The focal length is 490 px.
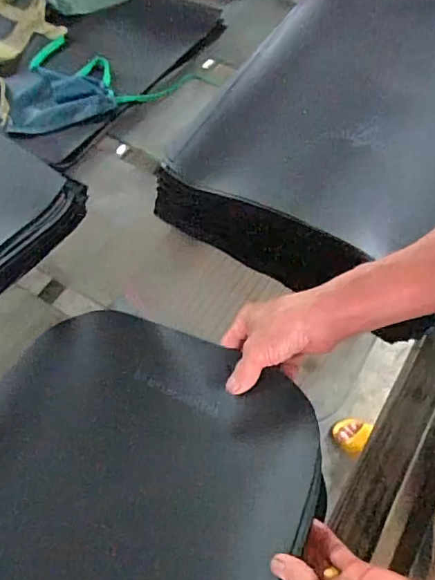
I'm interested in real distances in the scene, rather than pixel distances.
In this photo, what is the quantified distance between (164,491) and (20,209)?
14.32 inches

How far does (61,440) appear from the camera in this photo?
475mm

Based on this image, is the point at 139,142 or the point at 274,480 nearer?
the point at 274,480

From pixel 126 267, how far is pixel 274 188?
21.6 cm

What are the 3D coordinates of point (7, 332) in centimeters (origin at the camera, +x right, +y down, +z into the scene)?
(-22.8, 4.6, 52.4)

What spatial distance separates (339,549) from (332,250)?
10.20 inches

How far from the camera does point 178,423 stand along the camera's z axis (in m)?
0.47

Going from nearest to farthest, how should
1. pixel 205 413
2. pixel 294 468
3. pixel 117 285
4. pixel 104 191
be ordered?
pixel 294 468
pixel 205 413
pixel 117 285
pixel 104 191

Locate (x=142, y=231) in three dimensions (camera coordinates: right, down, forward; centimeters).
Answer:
(-9.4, -7.3, 61.3)

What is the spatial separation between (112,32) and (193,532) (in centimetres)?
76.5

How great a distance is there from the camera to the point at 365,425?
1159 millimetres

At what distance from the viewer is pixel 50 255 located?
1.881ft

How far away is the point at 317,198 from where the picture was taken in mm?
646

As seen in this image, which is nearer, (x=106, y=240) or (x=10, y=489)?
(x=10, y=489)

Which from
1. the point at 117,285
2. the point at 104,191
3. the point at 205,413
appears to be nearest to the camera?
the point at 205,413

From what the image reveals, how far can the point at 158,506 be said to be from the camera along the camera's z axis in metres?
0.44

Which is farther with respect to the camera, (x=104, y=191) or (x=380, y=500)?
(x=104, y=191)

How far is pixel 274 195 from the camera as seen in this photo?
2.114ft

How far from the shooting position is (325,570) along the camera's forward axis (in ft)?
1.24

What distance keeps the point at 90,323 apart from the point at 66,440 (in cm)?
12.2

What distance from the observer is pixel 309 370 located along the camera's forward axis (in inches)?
20.37

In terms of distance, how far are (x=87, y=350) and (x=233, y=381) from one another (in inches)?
6.30

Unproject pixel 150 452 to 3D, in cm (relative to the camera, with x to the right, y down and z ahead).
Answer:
(-6.4, 15.5, 46.6)
